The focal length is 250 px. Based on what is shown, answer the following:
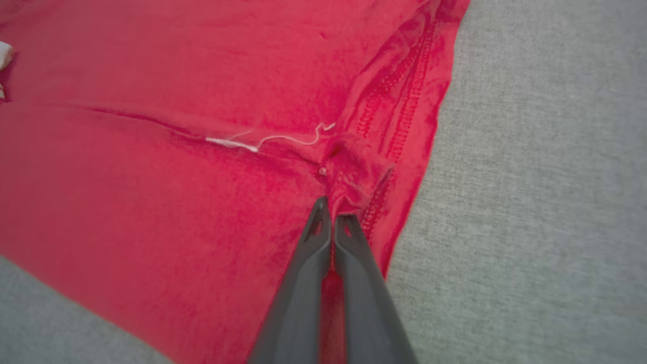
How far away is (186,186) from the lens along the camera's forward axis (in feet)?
0.386

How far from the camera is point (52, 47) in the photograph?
18.6 centimetres

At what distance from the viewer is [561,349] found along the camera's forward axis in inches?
3.10

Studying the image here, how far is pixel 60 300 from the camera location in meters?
0.114

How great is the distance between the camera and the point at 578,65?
11.5 cm

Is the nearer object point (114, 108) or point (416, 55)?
point (416, 55)

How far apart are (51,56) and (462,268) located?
0.305 meters

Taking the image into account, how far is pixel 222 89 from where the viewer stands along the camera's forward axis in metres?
0.136

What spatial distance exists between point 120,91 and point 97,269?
0.105m

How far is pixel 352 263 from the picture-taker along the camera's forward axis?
0.072 metres

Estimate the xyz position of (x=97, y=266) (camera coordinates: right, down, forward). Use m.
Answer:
(-0.105, 0.040, 0.113)

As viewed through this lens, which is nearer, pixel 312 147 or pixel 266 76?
pixel 312 147

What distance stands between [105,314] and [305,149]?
0.379 ft

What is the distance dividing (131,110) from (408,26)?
159 mm

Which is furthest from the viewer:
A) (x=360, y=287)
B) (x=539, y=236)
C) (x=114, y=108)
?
(x=114, y=108)

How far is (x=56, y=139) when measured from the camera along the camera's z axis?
0.145 metres

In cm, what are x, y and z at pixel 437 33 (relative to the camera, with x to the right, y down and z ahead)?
(6.0, -7.7, 12.8)

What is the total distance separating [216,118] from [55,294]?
0.117 metres

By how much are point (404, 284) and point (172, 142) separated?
12.8 centimetres

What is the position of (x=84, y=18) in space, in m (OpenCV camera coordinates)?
(-0.194, -0.133, 0.192)

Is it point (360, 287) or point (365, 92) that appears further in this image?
point (365, 92)

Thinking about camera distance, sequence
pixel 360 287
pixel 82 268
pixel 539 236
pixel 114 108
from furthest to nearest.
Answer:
pixel 114 108, pixel 82 268, pixel 539 236, pixel 360 287

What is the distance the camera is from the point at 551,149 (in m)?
0.101
